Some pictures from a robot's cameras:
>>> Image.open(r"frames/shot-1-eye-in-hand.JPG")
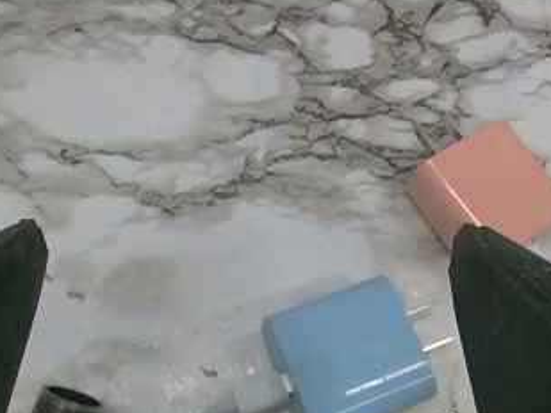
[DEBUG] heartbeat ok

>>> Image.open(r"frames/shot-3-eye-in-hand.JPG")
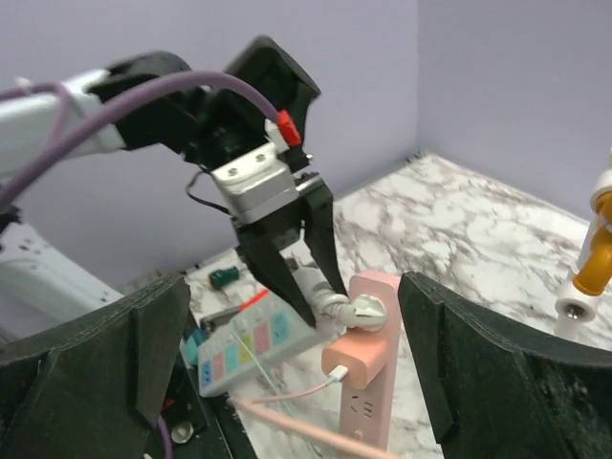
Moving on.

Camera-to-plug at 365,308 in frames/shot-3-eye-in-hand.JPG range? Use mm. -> 311
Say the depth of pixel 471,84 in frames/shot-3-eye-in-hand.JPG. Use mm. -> 804
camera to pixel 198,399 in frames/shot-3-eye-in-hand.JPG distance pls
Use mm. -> 559
